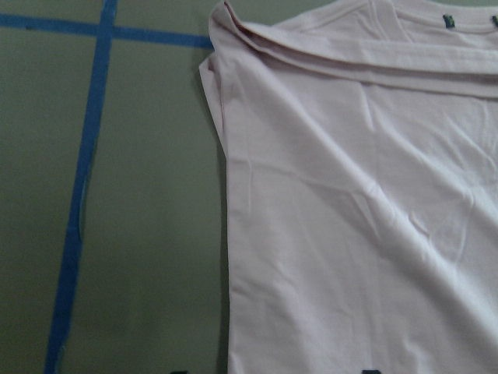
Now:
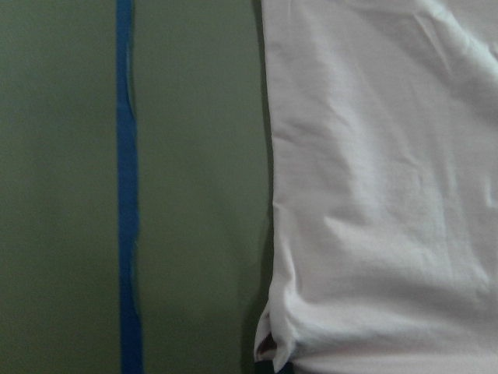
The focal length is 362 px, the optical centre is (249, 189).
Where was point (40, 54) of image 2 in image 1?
[4, 172]
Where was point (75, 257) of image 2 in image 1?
[10, 363]
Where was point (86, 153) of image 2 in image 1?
[33, 267]
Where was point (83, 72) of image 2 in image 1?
[41, 192]
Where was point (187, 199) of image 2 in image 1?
[117, 316]
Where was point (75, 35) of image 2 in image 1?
[37, 158]
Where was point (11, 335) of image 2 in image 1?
out of view
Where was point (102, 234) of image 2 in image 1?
[37, 344]
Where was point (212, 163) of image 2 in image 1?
[143, 284]
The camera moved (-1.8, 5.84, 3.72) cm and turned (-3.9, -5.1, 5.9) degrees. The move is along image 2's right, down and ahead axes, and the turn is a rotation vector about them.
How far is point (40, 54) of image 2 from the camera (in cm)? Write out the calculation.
Same point in image 1: (4, 172)
Lens distortion: small
Corrected for the turn = (4, 172) rotated by (3.9, 5.1, -5.9) degrees = (46, 171)
Shift in y = 171 - 54 = 117 px
Pixels from centre = 171 - 189 = -18 px
Depth = (focal length * move down - pixels from centre * move ahead) / shift = (362 * 5.84 - (-18) * 3.72) / 117 = (2114.08 - (-66.96)) / 117 = 2181.04 / 117 = 18.6 cm
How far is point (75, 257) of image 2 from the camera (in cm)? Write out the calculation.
Same point in image 1: (10, 363)
Lens distortion: small
Corrected for the turn = (10, 363) rotated by (3.9, 5.1, -5.9) degrees = (76, 346)
Shift in y = 346 - 257 = 89 px
Pixels from centre = 346 - 189 = 157 px
Depth = (focal length * move down - pixels from centre * move ahead) / shift = (362 * 5.84 - 157 * 3.72) / 89 = (2114.08 - 584.04) / 89 = 1530.04 / 89 = 17.2 cm
